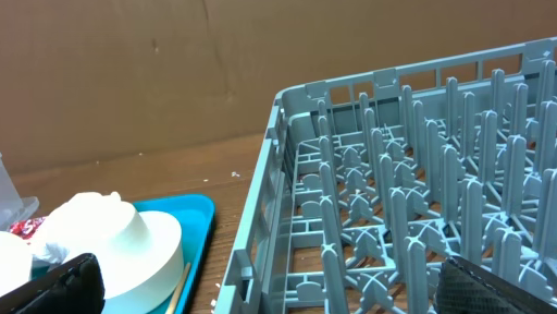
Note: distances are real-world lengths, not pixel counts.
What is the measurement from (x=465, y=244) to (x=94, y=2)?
0.610m

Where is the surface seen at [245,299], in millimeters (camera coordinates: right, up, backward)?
(-21, -88, -221)

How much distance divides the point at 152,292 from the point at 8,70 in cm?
57.0

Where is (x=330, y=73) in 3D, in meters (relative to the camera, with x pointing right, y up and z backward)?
(0.085, 0.138, -0.582)

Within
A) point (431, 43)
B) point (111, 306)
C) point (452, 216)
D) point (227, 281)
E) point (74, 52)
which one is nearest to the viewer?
point (227, 281)

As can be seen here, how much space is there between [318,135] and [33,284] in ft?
1.503

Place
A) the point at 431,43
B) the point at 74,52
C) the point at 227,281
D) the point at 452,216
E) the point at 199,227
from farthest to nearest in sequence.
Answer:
the point at 74,52 → the point at 431,43 → the point at 199,227 → the point at 452,216 → the point at 227,281

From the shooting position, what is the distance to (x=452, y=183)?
32.5 centimetres

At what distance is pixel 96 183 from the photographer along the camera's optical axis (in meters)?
0.619

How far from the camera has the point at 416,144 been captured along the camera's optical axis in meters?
0.433

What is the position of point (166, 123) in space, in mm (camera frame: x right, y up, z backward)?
(-209, 63, -653)

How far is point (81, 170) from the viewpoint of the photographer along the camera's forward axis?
2.257 ft

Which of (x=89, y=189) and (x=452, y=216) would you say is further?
(x=89, y=189)

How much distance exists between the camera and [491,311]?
0.075 metres

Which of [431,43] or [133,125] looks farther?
[133,125]

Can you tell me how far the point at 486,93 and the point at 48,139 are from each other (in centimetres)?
77.7

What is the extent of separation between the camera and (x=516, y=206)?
1.057 feet

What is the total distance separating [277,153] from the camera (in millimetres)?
386

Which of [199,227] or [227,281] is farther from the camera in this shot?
[199,227]

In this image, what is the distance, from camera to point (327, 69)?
57.9 cm

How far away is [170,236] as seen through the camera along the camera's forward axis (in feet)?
1.119

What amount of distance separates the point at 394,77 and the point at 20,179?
75.6cm

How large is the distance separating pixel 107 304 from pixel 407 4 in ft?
1.759
